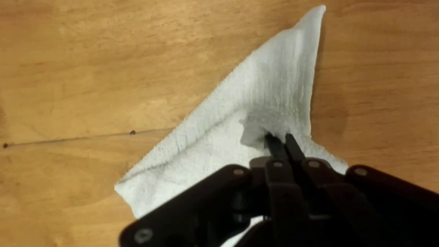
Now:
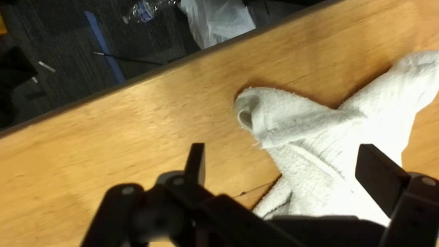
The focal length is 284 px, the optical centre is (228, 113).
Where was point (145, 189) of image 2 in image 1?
[47, 91]
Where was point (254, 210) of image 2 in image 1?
[142, 153]
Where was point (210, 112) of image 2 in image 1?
[114, 28]
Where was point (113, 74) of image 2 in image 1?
hidden
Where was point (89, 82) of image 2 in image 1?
hidden
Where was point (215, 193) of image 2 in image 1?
[108, 119]
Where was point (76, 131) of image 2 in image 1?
[3, 14]
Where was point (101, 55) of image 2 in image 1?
hidden
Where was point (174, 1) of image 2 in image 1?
hidden
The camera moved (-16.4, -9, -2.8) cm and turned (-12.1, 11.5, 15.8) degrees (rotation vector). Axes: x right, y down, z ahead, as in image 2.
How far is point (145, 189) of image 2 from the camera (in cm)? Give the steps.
In image 1: (47, 91)
Lens distortion: small
Corrected for the turn = (47, 91) rotated by (12.1, -11.5, -15.8) degrees = (-59, 90)
Parallax in x = -59 - 145 = -204 px
Pixels from centre = -59 - 228 = -287 px
Depth = (focal length * move right - pixels from centre * move ahead) / parallax = (284 * (-16.4) - (-287) * (-2.8)) / (-204) = (-4657.6 - 803.6) / (-204) = -5461.2 / (-204) = 26.8 cm
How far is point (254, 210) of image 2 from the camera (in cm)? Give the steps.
In image 1: (142, 153)
Lens distortion: small
Corrected for the turn = (142, 153) rotated by (12.1, -11.5, -15.8) degrees = (85, 126)
Parallax in x = 85 - 254 = -169 px
Pixels from centre = 85 - 228 = -143 px
Depth = (focal length * move right - pixels from centre * move ahead) / parallax = (284 * (-16.4) - (-143) * (-2.8)) / (-169) = (-4657.6 - 400.4) / (-169) = -5058 / (-169) = 29.9 cm
